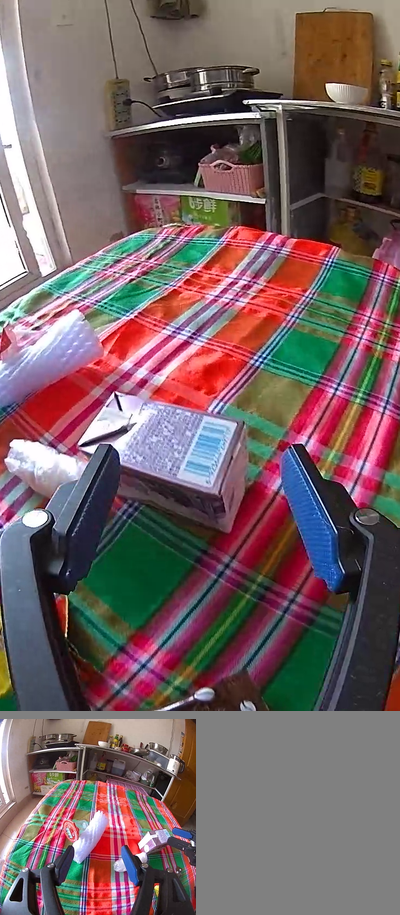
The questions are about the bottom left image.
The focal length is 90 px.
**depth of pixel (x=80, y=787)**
36.4 cm.

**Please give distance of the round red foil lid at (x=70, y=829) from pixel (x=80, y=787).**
The distance is about 24.6 cm.

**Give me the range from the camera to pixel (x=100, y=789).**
Approximately 37.3 cm.

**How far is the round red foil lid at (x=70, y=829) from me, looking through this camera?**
Roughly 16.5 cm.

